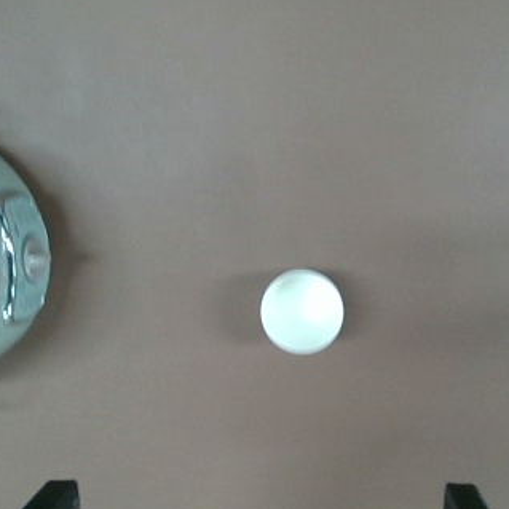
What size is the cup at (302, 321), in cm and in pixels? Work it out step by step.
True size ≈ 8.2 cm
Endpoints: (302, 268), (302, 355)
Size in the image = 355 − 268 = 87 px
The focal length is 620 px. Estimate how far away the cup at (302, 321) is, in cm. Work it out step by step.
Depth = focal length × true size / size in the image = 620 × 8.2 / 87 = 58.4 cm
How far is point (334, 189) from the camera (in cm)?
64.7
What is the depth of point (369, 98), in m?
0.633
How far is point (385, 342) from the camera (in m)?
0.677
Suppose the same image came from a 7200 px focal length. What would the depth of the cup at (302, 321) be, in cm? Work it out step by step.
Depth = focal length × true size / size in the image = 7200 × 8.2 / 87 = 678.6 cm
